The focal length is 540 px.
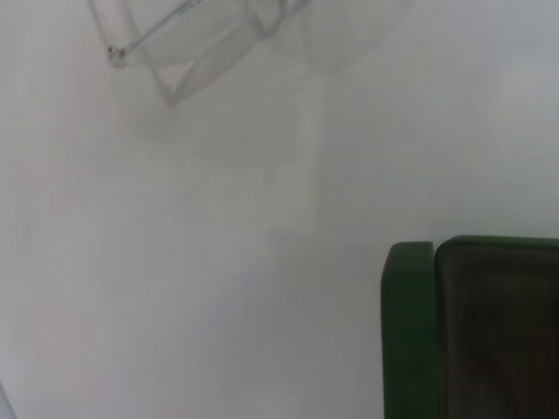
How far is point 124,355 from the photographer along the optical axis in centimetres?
34.6

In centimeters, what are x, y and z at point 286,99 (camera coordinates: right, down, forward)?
(0.3, -5.4, 26.9)

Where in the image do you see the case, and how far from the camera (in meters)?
(475, 339), 0.221 meters

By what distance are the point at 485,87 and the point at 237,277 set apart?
154mm

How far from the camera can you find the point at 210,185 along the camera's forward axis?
0.978ft

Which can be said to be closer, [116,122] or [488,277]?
[488,277]

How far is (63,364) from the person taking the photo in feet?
1.23

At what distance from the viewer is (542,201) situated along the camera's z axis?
21.9 centimetres

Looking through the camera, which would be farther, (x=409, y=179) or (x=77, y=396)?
(x=77, y=396)

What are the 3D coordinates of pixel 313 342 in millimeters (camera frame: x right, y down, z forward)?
(17, 68, 278)

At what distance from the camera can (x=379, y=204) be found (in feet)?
0.83

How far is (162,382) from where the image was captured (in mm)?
332

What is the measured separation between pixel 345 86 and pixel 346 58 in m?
0.01

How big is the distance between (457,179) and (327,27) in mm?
92

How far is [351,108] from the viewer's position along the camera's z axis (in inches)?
9.97

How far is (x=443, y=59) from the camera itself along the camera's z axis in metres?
0.23

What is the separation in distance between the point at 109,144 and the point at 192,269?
0.307 feet

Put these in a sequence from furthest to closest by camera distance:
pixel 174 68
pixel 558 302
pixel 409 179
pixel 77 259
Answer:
pixel 77 259
pixel 174 68
pixel 409 179
pixel 558 302
